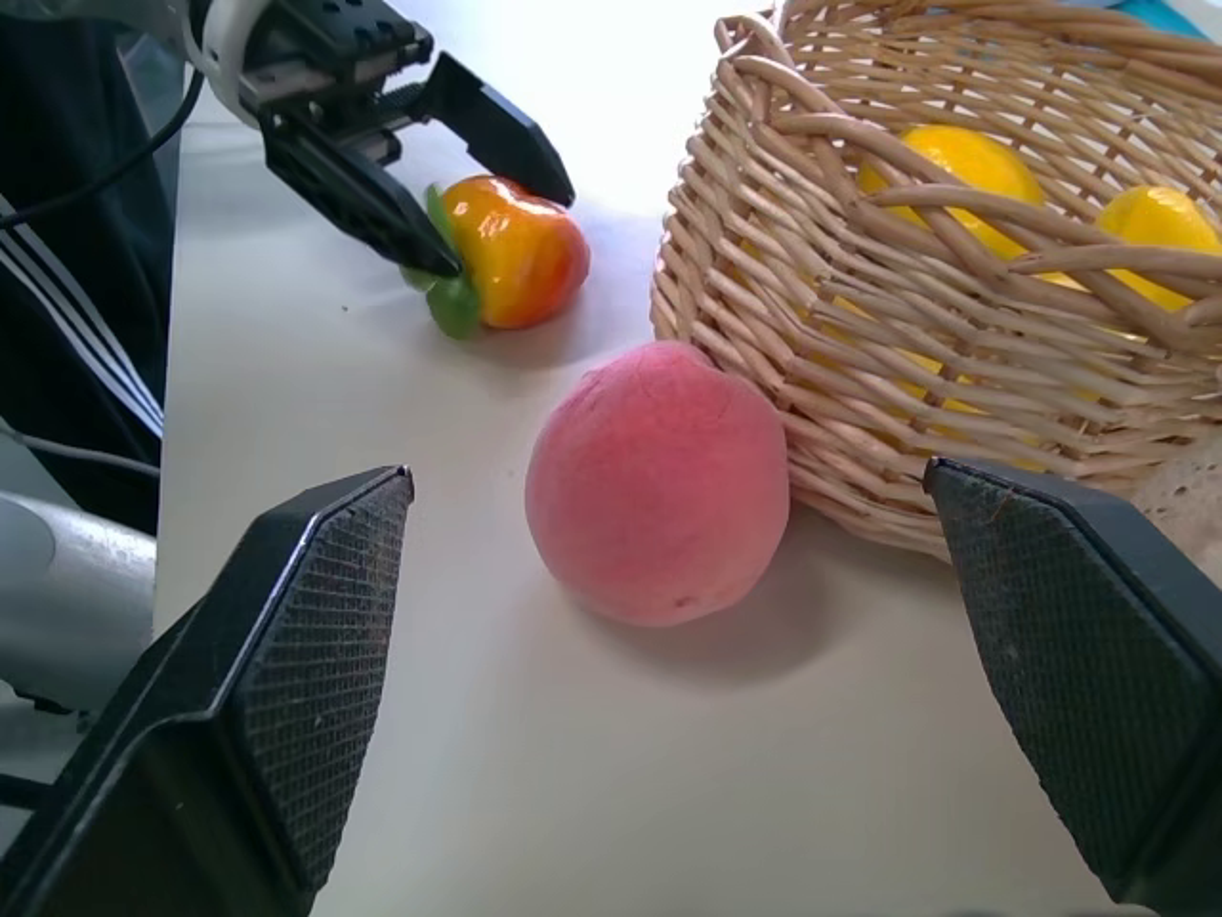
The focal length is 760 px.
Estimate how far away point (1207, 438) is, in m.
0.164
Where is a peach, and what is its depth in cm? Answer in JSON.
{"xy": [659, 476], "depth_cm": 17.6}
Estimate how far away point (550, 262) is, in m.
0.272
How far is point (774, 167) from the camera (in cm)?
18.5
